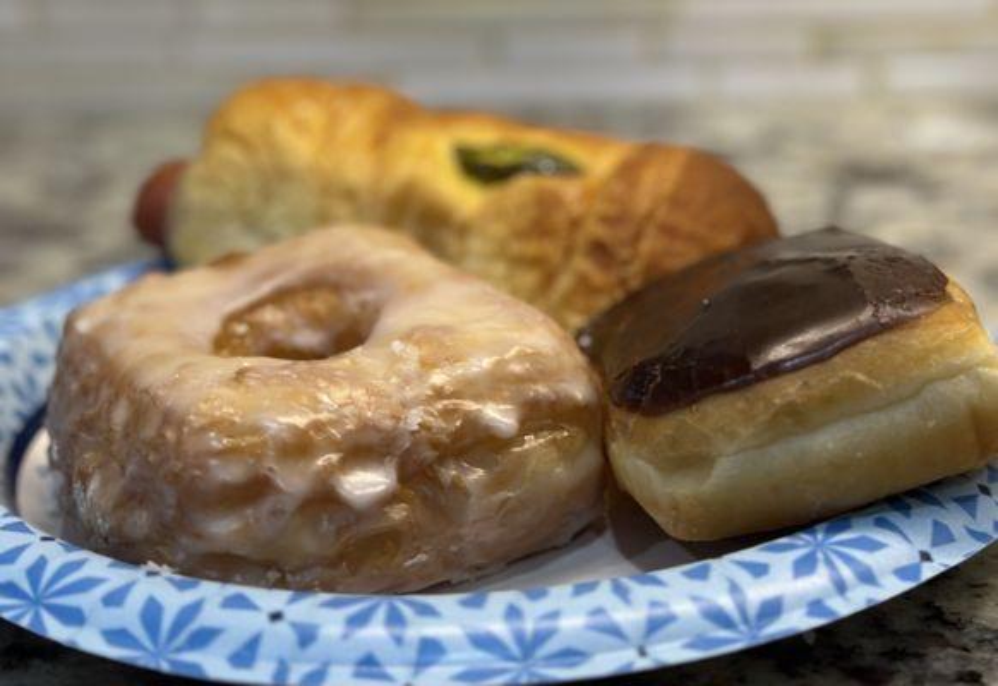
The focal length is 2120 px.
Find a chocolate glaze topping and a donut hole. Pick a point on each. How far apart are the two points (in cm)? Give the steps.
Chocolate glaze topping: at (757, 318), depth ≈ 33.3 cm
Donut hole: at (295, 326), depth ≈ 37.0 cm
Offset across the image ≈ 7.6 cm
Depth offset = 37.0 − 33.3 = 3.7 cm
Total distance = √(offset across the image² + depth offset²) = √(7.6² + 3.7²) = 8.5 cm
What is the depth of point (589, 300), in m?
0.413
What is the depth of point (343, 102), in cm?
46.6
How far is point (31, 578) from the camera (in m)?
0.316
